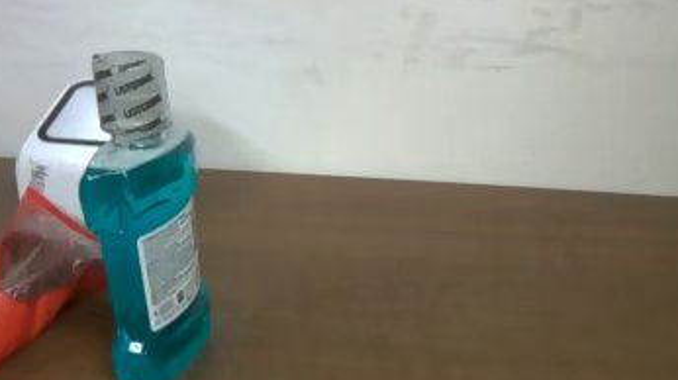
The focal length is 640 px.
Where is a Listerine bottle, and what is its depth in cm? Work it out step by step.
Position in the image: (140, 183)
Edges: (89, 225), (192, 214)
Span in the image = sqrt((192 - 89)^2 + (225 - 214)^2) = 104 px
Real span: about 4.9 cm
Depth = focal length * real span / span in the image = 640 * 4.9 / 104 = 30.2 cm
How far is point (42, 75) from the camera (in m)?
0.598
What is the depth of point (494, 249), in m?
0.521
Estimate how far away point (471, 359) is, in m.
0.395
